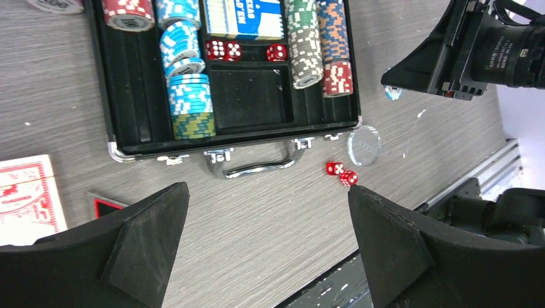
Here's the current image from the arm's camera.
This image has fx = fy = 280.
pixel (x=107, y=113) depth estimate (millimetres):
231
pixel (x=292, y=202) observed depth (millimetres):
363
pixel (x=423, y=120) vs pixel (x=269, y=160) farther:
pixel (x=423, y=120)
